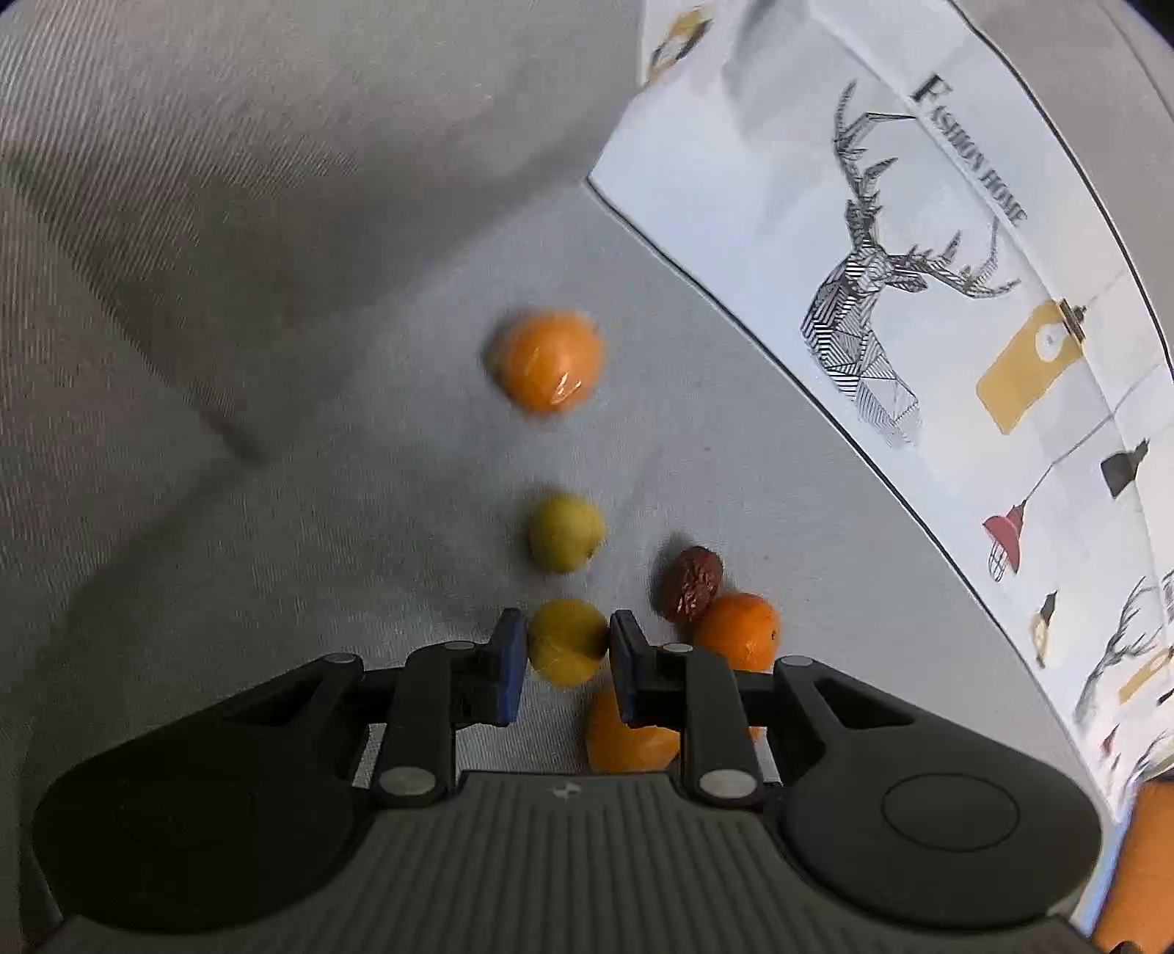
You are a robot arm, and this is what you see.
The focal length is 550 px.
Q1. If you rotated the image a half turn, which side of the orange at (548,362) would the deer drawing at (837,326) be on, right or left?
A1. Left

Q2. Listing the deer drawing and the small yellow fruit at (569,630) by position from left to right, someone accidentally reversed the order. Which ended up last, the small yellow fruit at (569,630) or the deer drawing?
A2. The small yellow fruit

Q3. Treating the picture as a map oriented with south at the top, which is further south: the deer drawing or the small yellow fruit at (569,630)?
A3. The deer drawing

